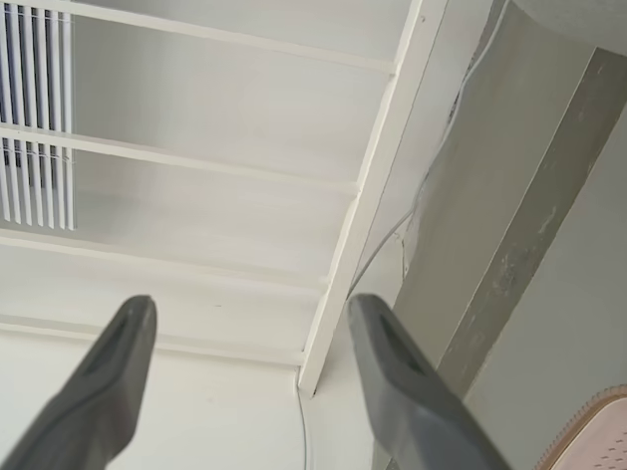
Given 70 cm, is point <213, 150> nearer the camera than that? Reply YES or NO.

NO

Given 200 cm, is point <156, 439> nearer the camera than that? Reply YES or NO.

YES

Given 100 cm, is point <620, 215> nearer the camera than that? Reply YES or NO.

YES

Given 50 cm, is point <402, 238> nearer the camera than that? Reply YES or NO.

NO

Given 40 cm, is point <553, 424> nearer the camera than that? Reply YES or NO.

NO

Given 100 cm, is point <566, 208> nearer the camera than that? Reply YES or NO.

YES

